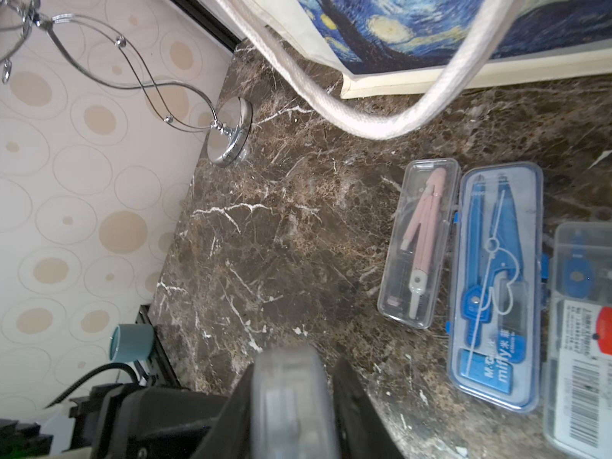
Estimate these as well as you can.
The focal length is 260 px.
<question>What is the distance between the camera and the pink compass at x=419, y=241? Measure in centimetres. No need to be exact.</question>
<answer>23</answer>
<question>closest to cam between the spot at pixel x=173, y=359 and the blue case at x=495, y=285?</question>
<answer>blue case at x=495, y=285</answer>
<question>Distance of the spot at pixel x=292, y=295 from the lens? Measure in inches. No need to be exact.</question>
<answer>13</answer>
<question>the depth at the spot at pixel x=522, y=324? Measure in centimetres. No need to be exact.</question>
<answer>17</answer>
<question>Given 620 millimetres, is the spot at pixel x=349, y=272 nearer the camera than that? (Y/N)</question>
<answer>Y</answer>
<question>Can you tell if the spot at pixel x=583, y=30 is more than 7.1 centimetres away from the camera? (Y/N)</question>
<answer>Y</answer>
